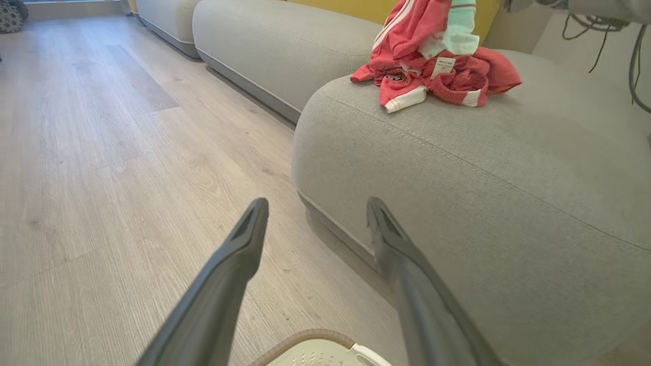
The clothing @ (433, 65) and the spot at pixel (230, 262): which one is nearer to the camera?
The clothing @ (433, 65) and the spot at pixel (230, 262) differ in depth, and the closer of them is the spot at pixel (230, 262).
Next, the distance between the spot at pixel (239, 53) and the clothing @ (433, 65). Measure in centimeters.
The vector from the spot at pixel (239, 53) to the clothing @ (433, 65) has a length of 93.0 centimeters.
The spot at pixel (170, 47) and the spot at pixel (85, 14): how much farther off is the second one (centimeters)?
The additional distance from the camera to the spot at pixel (85, 14), beyond the spot at pixel (170, 47), is 60.1 centimeters.
which is deeper the spot at pixel (75, 186) or the spot at pixel (141, 236)
Between the spot at pixel (141, 236) and the spot at pixel (75, 186), the one that lies farther from the camera is the spot at pixel (75, 186).
Give me the depth of the spot at pixel (239, 53). Measure in centimeters.
Along the camera's viewing axis, the spot at pixel (239, 53) is 105.3 centimeters out.
